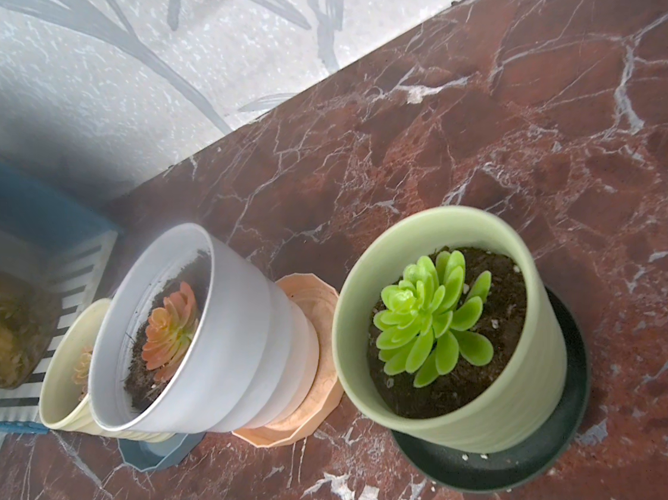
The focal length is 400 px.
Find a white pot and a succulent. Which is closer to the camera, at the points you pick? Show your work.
White pot: pixel (243, 378), depth ≈ 24.9 cm
Succulent: pixel (425, 323), depth ≈ 19.2 cm
Depths: 19.2 < 24.9
Answer: succulent
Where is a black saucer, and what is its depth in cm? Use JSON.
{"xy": [461, 469], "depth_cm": 23.7}
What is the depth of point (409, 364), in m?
0.186
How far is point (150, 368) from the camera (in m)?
0.261
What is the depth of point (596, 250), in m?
0.250
